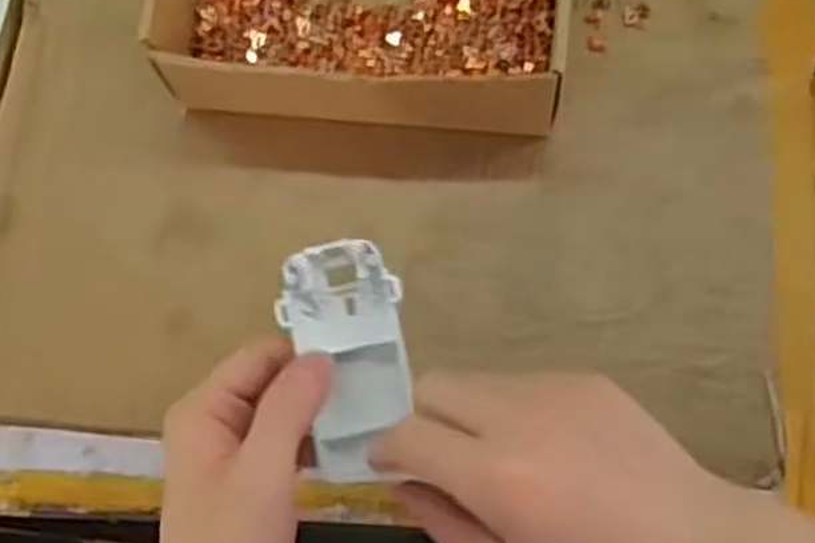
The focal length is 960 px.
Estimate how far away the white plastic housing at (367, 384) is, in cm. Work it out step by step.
Endpoints: (332, 241), (360, 482)
Physical span ≈ 9.8 cm
Apparent span = √((360 - 332)² + (482 - 241)²) = 243 px
Depth = focal length × physical span / apparent span = 960 × 9.8 / 243 = 38.7 cm
